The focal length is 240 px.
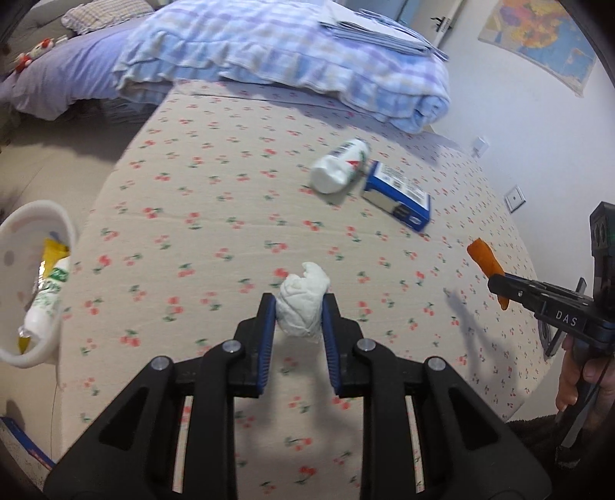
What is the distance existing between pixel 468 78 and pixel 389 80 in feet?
4.466

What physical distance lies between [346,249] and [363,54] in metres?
0.335

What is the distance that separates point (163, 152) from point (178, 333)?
7.75 inches

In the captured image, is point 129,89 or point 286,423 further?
point 129,89

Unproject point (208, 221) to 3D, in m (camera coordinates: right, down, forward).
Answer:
(-0.078, -0.018, 0.195)

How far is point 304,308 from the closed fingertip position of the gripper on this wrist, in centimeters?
1.4

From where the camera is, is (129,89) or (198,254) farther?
(129,89)

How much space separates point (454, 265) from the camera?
257 mm

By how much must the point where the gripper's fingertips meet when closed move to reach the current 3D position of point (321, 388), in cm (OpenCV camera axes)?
(1.7, 7.0, 1.6)

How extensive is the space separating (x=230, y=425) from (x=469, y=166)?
68.8cm

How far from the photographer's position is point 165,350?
0.430 ft

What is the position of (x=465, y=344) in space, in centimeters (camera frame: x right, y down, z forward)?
(18.7, 11.5, 19.7)

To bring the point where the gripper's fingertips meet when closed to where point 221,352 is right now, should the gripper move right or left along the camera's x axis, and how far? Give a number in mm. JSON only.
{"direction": "left", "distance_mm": 26}

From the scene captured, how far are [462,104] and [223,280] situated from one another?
1629mm

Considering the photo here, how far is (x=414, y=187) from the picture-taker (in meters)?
0.278

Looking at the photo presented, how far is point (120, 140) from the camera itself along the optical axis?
61.4 centimetres

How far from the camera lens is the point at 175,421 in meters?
0.049

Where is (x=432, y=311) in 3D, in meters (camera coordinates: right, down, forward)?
(0.140, 0.072, 0.210)

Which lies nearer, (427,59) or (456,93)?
(427,59)

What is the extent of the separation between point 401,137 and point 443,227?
0.222 metres

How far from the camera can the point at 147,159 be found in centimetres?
21.2

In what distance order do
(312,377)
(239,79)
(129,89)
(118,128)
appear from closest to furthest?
1. (312,377)
2. (239,79)
3. (129,89)
4. (118,128)

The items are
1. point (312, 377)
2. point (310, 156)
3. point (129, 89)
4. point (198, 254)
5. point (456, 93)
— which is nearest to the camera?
point (312, 377)

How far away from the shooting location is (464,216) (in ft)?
1.089

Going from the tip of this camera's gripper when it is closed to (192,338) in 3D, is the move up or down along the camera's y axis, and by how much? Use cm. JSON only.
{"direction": "down", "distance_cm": 3.1}

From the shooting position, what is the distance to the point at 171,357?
0.427 ft

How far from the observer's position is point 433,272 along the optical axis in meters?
0.241
